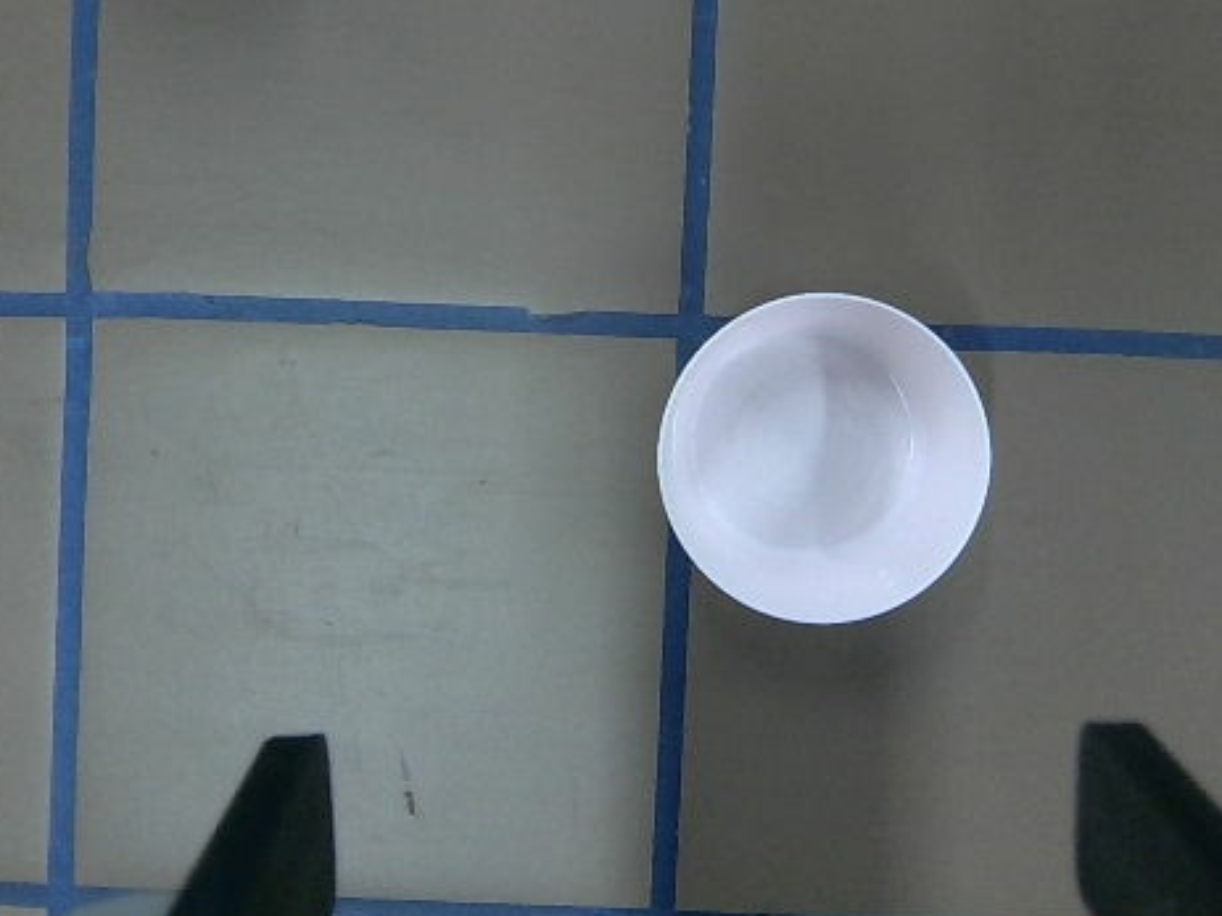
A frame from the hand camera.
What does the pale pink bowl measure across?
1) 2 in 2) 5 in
2
